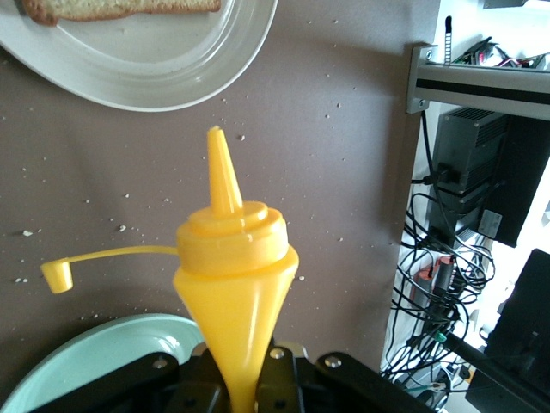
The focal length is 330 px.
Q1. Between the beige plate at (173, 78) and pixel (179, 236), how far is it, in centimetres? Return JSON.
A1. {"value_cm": 17.3}

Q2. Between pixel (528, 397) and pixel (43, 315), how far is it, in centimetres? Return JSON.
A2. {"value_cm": 84.1}

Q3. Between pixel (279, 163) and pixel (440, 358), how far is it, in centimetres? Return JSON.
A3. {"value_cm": 82.9}

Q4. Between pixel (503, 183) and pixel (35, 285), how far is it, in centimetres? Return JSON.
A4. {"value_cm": 72.2}

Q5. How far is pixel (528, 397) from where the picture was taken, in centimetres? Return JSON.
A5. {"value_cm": 65.5}

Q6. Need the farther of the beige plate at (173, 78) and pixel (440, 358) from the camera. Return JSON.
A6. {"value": "pixel (440, 358)"}

